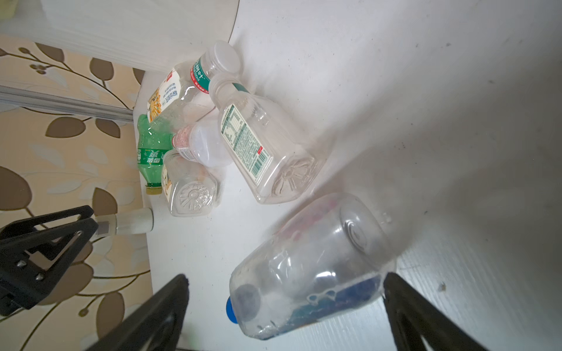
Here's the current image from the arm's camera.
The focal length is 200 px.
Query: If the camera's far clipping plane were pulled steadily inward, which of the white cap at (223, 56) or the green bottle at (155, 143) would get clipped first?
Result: the green bottle
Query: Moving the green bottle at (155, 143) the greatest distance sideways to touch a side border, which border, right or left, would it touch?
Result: right
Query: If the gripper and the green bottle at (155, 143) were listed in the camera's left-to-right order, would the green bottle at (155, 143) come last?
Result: no
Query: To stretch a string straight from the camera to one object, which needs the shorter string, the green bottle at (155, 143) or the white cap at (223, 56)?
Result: the white cap
